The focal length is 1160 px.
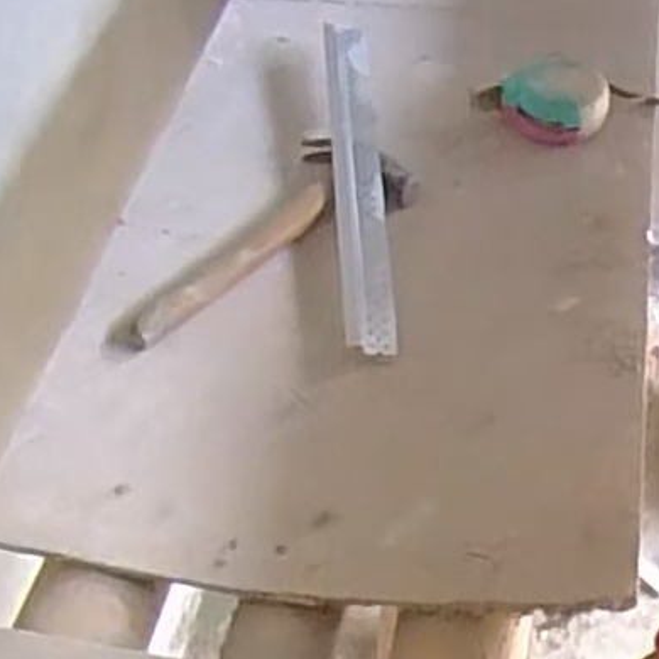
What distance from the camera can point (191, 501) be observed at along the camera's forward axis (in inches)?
30.33

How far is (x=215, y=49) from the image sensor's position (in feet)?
3.651

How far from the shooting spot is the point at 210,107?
3.527ft

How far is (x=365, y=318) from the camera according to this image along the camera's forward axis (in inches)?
33.70

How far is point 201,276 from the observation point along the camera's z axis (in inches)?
34.75

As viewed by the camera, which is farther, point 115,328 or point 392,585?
point 115,328

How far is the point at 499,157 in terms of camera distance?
98.7 centimetres

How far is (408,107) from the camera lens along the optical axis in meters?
1.033

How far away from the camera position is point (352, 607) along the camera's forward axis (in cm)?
72.0

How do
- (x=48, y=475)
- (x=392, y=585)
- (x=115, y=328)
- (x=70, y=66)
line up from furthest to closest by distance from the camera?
(x=70, y=66)
(x=115, y=328)
(x=48, y=475)
(x=392, y=585)

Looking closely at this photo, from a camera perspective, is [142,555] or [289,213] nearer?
[142,555]

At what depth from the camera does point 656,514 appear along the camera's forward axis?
239.2cm

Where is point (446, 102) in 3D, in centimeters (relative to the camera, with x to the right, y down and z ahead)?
(10.8, -20.9, 105.3)

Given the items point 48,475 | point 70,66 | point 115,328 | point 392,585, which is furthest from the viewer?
point 70,66

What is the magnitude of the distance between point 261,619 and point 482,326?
10.85 inches

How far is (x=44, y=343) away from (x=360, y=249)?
53.3 cm

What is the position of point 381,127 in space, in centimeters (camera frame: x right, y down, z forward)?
(4.5, -17.6, 100.6)

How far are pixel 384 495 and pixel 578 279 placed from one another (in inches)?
9.87

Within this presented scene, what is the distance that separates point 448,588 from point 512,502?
78 millimetres

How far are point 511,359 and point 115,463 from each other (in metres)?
0.287

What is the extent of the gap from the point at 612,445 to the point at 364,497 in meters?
0.172

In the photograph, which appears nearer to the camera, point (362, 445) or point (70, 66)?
point (362, 445)

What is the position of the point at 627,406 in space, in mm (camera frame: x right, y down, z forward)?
(209, 54, 797)
